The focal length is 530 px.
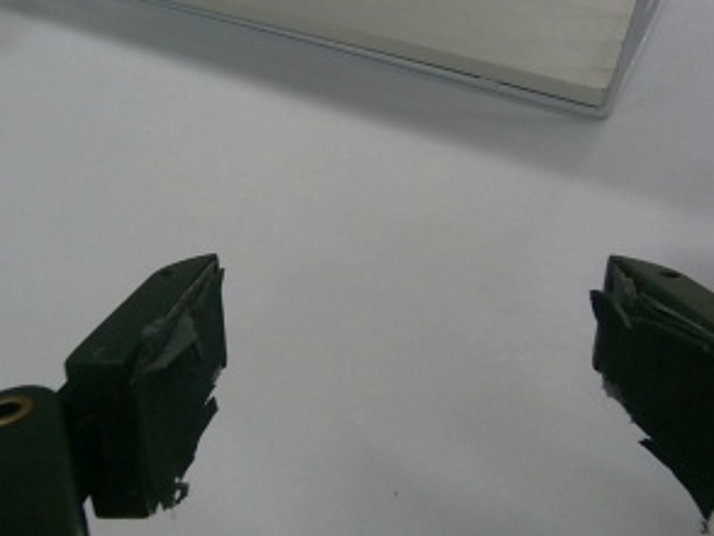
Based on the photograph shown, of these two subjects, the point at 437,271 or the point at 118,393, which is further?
the point at 437,271

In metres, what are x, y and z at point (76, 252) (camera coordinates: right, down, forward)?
(-0.123, -0.007, 0.233)

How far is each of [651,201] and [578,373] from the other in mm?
88

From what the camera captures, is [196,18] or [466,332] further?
[196,18]

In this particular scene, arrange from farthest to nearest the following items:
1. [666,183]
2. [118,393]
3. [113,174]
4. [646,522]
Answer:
[113,174] → [666,183] → [646,522] → [118,393]

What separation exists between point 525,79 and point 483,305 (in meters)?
0.126

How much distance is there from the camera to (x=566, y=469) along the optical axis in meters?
0.160

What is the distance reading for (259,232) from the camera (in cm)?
22.9

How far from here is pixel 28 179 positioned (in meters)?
0.265

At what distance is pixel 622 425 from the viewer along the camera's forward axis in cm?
16.6

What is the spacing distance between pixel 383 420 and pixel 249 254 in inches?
3.56

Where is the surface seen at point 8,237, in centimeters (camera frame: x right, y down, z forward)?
(-15.9, -1.4, 24.2)

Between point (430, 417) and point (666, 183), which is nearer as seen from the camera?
point (430, 417)

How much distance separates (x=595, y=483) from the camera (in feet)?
0.515

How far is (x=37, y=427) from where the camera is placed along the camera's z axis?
0.197ft

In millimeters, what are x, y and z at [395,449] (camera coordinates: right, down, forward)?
(13, 58, 169)

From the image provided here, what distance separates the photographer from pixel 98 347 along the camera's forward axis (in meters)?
0.067

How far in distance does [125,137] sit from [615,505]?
270 millimetres

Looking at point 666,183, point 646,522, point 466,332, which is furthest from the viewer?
point 666,183

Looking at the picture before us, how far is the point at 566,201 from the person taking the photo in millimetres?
221

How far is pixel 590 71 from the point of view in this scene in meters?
0.247

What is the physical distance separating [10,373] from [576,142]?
0.253 metres

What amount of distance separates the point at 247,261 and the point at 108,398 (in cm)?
15.7
